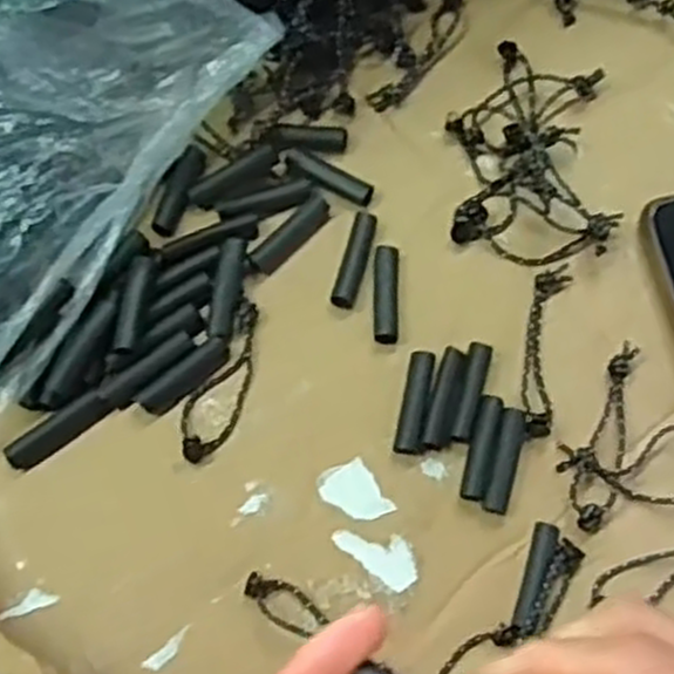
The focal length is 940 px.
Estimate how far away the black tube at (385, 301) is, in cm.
35.0
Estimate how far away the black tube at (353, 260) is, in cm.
35.4
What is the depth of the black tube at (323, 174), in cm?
36.6
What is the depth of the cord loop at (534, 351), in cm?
34.6
